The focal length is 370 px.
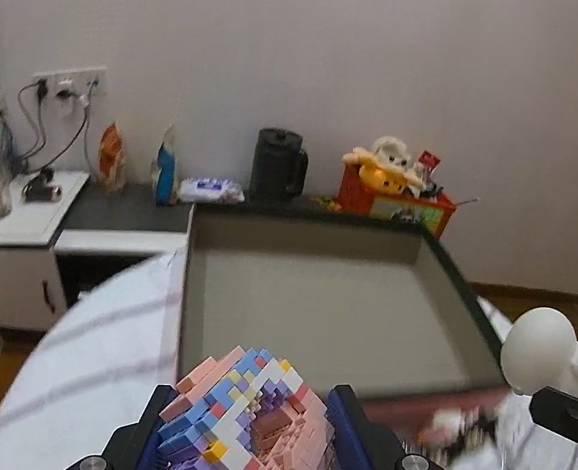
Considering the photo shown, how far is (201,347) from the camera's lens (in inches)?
11.26

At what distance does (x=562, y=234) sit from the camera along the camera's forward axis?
1594 mm

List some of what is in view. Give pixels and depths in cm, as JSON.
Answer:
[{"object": "striped white sheet", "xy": [92, 361], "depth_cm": 25.3}, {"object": "black jug", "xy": [277, 164], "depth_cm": 103.1}, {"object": "red toy bin", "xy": [397, 194], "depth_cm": 102.3}, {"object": "shallow dark-rimmed box", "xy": [319, 301], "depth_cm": 36.6}]

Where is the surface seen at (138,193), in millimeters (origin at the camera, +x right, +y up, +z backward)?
(-455, 139, -1062)

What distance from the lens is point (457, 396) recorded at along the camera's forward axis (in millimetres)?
241

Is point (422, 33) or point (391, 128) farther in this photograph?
point (391, 128)

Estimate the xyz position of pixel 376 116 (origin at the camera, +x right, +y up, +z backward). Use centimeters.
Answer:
(29.1, 39.5, -114.9)

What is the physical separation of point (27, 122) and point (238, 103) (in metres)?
0.675

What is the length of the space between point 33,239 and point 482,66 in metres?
1.480

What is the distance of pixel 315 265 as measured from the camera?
0.414 metres

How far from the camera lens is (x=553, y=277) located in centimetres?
178.9

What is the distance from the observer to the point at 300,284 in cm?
38.2

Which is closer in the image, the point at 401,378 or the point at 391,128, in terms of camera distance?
the point at 401,378

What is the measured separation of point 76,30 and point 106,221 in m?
0.592

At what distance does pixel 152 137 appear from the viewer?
106.2 centimetres

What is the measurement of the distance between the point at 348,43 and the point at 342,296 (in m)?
0.908

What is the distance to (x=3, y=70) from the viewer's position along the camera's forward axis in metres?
0.812

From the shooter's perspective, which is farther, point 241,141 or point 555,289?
point 555,289
